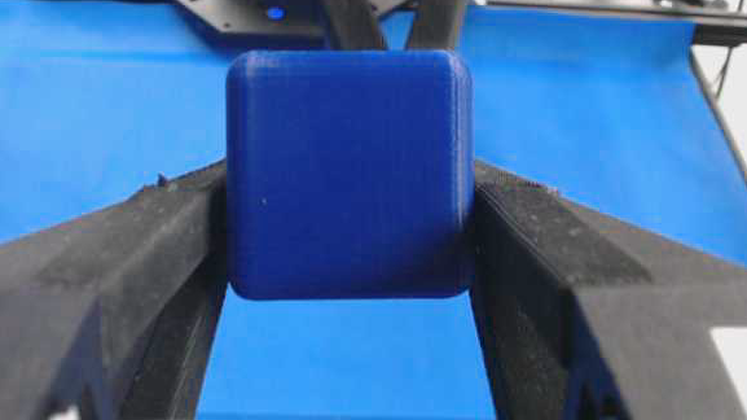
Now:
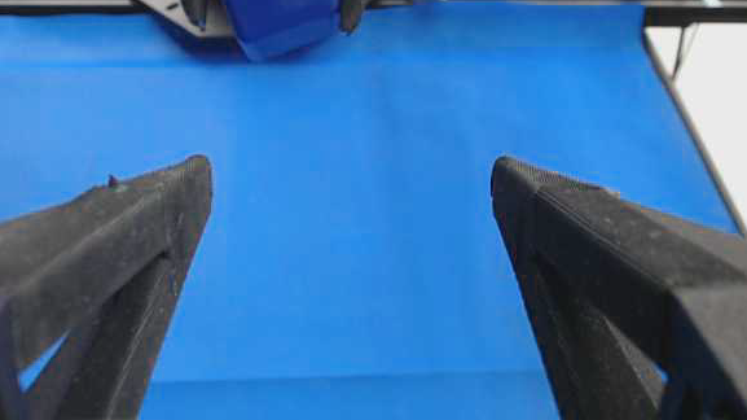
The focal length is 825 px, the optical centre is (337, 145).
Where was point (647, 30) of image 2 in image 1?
[695, 48]
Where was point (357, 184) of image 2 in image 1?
hidden
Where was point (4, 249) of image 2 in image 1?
on the gripper
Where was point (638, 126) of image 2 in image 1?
[682, 153]
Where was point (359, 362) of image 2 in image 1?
[376, 398]
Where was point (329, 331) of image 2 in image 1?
[346, 361]
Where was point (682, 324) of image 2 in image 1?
on the gripper
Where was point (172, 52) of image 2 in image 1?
[193, 46]
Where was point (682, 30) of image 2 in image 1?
[730, 50]
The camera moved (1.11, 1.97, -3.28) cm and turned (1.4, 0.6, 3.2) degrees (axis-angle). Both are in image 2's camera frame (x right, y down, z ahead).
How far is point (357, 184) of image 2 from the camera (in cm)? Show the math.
Same point in image 1: hidden, so can't triangulate
Estimated depth: about 54.4 cm
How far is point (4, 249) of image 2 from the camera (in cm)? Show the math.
Same point in image 1: it moves with the camera, so can't triangulate
Estimated depth: about 10.6 cm
